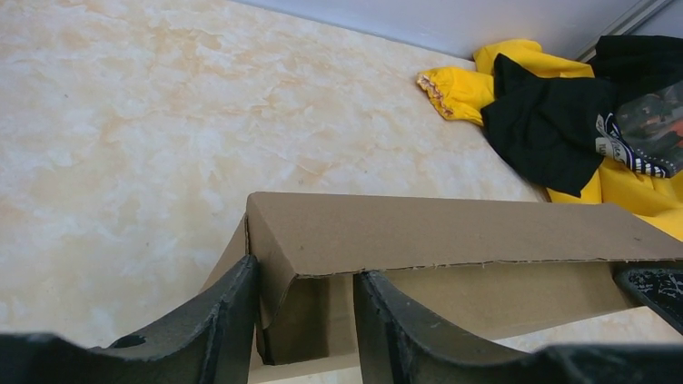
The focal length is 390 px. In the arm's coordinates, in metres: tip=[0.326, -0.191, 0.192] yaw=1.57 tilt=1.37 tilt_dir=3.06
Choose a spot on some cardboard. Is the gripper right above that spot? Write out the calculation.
Cardboard: pixel (497, 295)
Going straight down, the gripper lands at: (304, 269)
Gap right in the image ≈ 0.107 m
Gap up in the image ≈ 0.004 m
Image right, in the arm's axes = (cos(yaw), sin(yaw)) = (cos(1.57), sin(1.57)) = (0.001, 1.000)
Image up, in the arm's axes = (-sin(yaw), cos(yaw)) = (-1.000, 0.001)
Move = gap right × image right + gap up × image up = 0.107 × (0.001, 1.000) + 0.004 × (-1.000, 0.001) = (-0.004, 0.107) m
Goal = tip + move = (0.326, -0.191) + (-0.004, 0.107) = (0.322, -0.084) m
Distance to move = √((-0.004)² + 0.107²) = 0.107 m
Lined up (within 0.02 m)? 0.107 ≥ 0.02, so no
